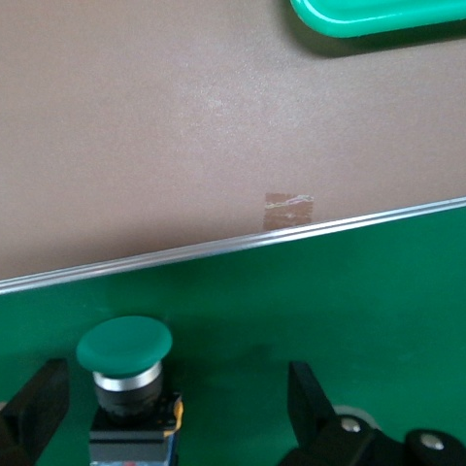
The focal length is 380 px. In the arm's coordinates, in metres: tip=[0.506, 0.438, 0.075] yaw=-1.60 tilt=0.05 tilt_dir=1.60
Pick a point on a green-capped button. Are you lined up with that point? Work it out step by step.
Green-capped button: at (124, 362)
Where the gripper would land: (183, 360)
Gap right in the image ≈ -0.021 m
Gap up in the image ≈ 0.011 m
Image right, in the arm's axes = (cos(yaw), sin(yaw)) = (cos(-1.60), sin(-1.60)) = (-0.029, -1.000)
Image up, in the arm's axes = (-sin(yaw), cos(yaw)) = (1.000, -0.029)
Move = gap right × image right + gap up × image up = -0.021 × (-0.029, -1.000) + 0.011 × (1.000, -0.029) = (0.012, 0.021) m
Goal = tip + move = (0.506, 0.438) + (0.012, 0.021) = (0.518, 0.459) m
Length of the move = √(0.012² + 0.021²) = 0.024 m
Lined up (within 0.02 m)? 0.024 ≥ 0.02, so no
